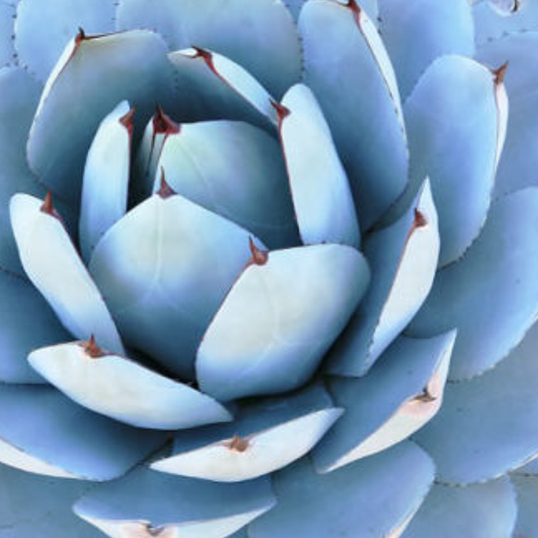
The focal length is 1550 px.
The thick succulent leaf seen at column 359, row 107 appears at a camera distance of nine hundred eighteen millimetres.
